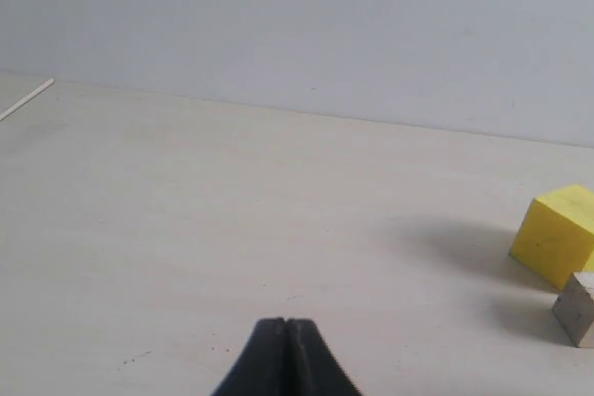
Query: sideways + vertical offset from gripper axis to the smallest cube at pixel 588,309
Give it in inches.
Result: right 8.2 inches, down 4.3 inches
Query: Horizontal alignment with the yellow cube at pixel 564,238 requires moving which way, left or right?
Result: right
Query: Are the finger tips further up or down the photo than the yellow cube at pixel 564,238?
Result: down
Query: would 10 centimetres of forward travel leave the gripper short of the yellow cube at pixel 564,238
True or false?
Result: true
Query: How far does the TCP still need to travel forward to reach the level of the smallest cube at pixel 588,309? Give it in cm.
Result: 20.8 centimetres
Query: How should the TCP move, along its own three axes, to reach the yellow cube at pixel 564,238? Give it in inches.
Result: right 8.6 inches, down 3.1 inches, forward 10.5 inches
